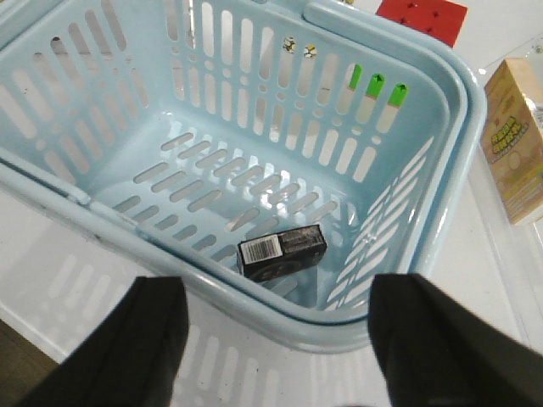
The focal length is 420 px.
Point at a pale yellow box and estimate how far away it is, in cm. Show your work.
Location: (512, 140)
Opposite edges: (512, 58), (512, 222)
Size in the image = 222 − 58 = 164 px
True size ≈ 16.7 cm
Depth = focal length × true size / size in the image = 420 × 16.7 / 164 = 42.8 cm
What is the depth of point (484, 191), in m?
0.455
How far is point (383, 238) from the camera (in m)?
0.276
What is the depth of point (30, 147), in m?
0.323
